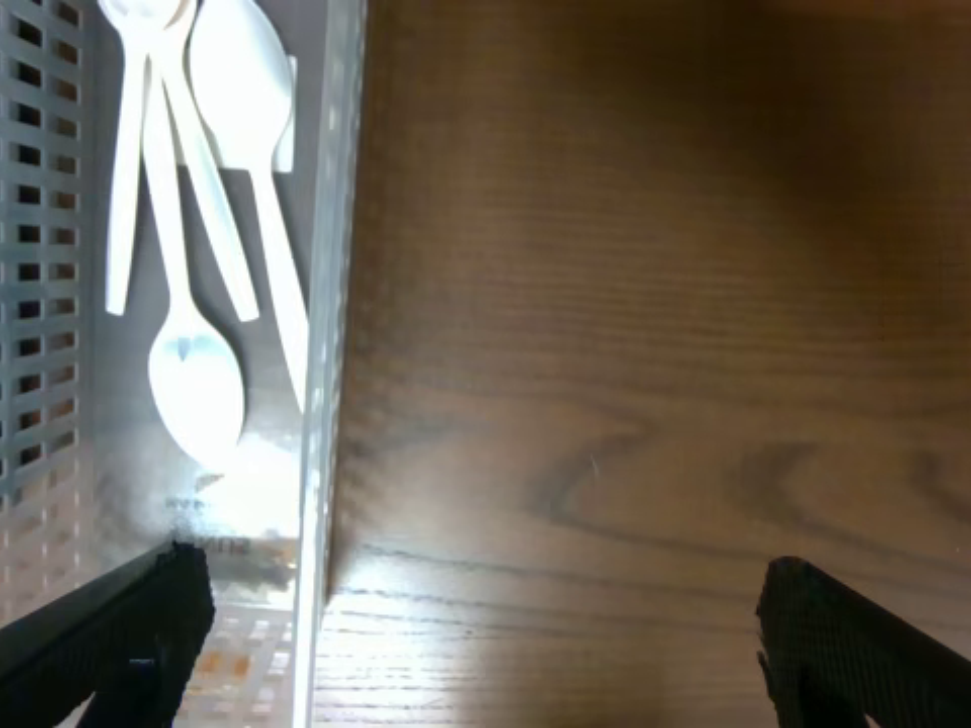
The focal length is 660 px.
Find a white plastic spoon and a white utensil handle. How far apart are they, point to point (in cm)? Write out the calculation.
White plastic spoon: pixel (136, 33), depth ≈ 24.3 cm
White utensil handle: pixel (286, 284), depth ≈ 26.6 cm
Gap across the image ≈ 10.4 cm
Depth gap = 26.6 - 24.3 = 2.3 cm
Distance = √(gap across the image² + depth gap²) = √(10.4² + 2.3²) = 10.7 cm
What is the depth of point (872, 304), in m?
0.28
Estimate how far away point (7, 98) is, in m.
0.21
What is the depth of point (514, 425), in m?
0.28
